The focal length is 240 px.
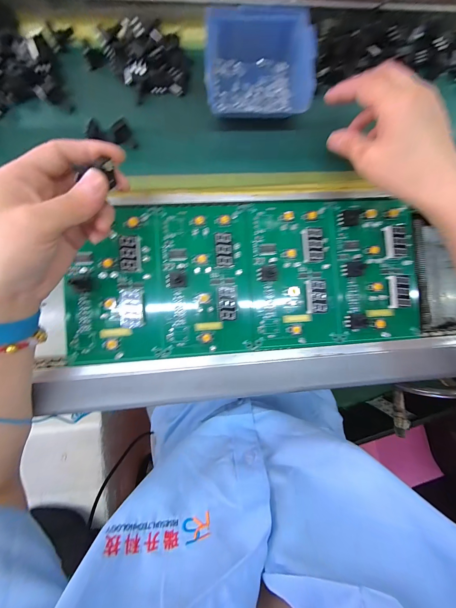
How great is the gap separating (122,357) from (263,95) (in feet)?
1.095

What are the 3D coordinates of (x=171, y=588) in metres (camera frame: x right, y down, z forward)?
(-0.039, 0.199, 0.166)

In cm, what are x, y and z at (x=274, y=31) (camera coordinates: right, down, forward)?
(4.8, -28.5, 24.8)

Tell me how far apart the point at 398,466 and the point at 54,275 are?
1390 mm

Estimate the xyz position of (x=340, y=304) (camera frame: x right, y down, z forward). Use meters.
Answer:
(0.132, 0.000, 0.279)

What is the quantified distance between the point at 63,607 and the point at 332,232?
1.229 ft

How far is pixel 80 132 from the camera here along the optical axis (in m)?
0.245

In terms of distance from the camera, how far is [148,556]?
181 mm

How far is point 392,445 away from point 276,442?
1140 millimetres

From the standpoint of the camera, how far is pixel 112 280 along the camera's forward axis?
26.0 centimetres

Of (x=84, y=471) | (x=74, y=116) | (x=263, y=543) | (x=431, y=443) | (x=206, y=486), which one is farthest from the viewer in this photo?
(x=431, y=443)

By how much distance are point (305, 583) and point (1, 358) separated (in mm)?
263

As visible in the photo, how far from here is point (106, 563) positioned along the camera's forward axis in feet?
0.551

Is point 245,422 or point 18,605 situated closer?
point 18,605

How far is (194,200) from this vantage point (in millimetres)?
271

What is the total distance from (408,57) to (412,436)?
1284mm

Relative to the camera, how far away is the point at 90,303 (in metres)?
0.256

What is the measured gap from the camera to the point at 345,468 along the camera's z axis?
0.207 m

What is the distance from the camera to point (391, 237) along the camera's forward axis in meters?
0.277

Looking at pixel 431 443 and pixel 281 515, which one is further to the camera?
pixel 431 443

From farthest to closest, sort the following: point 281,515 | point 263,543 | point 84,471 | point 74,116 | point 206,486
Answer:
point 84,471 > point 74,116 > point 206,486 > point 281,515 > point 263,543

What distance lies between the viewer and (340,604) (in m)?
0.129

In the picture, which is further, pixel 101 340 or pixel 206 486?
pixel 101 340
